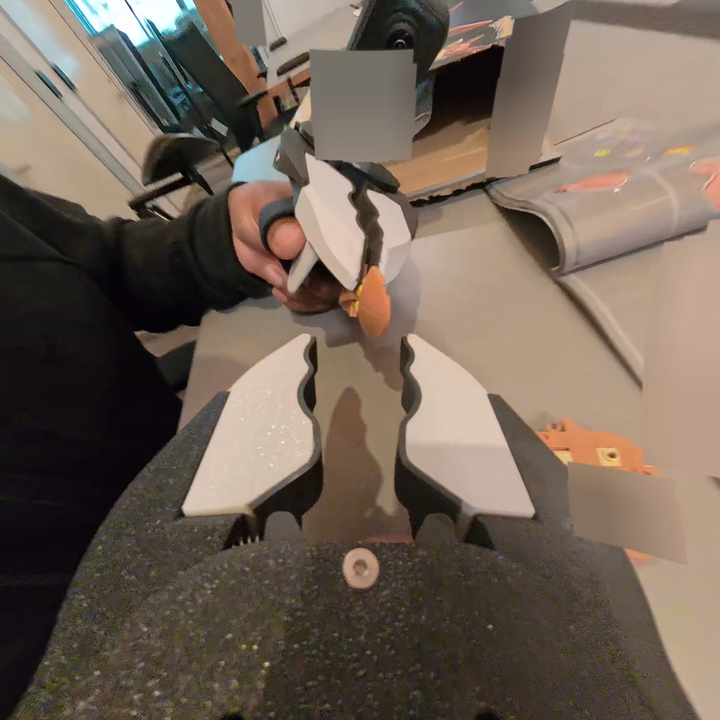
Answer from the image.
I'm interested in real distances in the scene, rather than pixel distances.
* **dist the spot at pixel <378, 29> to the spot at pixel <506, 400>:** 0.212 m
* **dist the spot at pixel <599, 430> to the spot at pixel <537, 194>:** 0.170 m
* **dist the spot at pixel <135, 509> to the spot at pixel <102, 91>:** 4.179 m
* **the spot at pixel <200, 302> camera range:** 0.319 m
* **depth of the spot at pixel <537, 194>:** 0.220 m
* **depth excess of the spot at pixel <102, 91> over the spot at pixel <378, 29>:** 2.503 m
